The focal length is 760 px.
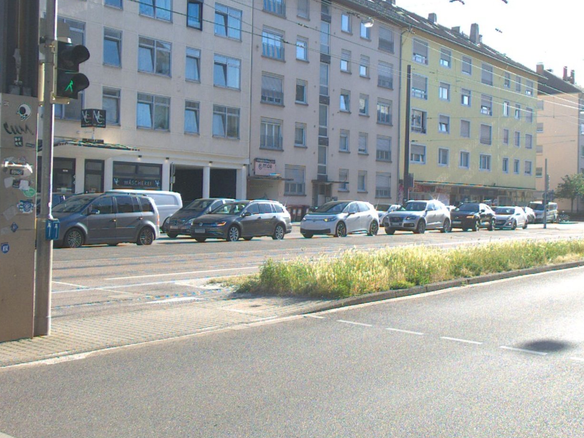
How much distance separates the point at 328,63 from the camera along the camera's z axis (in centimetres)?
5378

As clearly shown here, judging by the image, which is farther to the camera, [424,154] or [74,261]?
[424,154]

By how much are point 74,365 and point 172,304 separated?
12.1ft

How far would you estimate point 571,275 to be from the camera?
15847 mm

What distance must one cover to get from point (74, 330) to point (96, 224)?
14404mm

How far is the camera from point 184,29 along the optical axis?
1635 inches

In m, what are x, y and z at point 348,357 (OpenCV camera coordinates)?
(0.53, 1.23, 7.20)

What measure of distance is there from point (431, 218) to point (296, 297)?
28.4m

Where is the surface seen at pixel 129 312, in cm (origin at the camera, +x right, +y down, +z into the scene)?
(-197, 108, 928)

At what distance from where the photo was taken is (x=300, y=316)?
9.39 m

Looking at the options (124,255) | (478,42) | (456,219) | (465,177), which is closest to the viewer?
(124,255)

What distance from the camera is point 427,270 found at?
1336 centimetres

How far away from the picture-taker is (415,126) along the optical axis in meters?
64.2

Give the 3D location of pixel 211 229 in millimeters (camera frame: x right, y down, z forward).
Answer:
(-2804, 352, 26583)

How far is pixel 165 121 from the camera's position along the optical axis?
4130 centimetres

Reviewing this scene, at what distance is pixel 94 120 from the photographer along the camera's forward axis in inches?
1385

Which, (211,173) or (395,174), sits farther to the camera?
(395,174)

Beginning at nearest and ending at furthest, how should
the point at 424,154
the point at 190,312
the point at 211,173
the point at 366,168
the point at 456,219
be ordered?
the point at 190,312 < the point at 456,219 < the point at 211,173 < the point at 366,168 < the point at 424,154

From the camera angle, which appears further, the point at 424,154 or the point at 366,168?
the point at 424,154

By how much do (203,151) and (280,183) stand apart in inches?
314

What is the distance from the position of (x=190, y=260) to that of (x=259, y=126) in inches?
1218

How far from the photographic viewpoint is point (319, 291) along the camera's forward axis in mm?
11007

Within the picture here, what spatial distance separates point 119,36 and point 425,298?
101 ft
